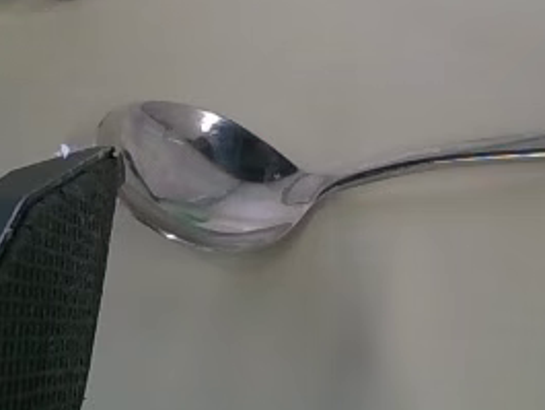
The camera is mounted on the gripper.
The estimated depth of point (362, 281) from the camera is 0.163 meters.
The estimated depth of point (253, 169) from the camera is 0.180 meters.
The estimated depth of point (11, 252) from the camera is 0.071 meters.
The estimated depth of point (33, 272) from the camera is 0.075 meters.
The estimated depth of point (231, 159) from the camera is 0.181 meters.
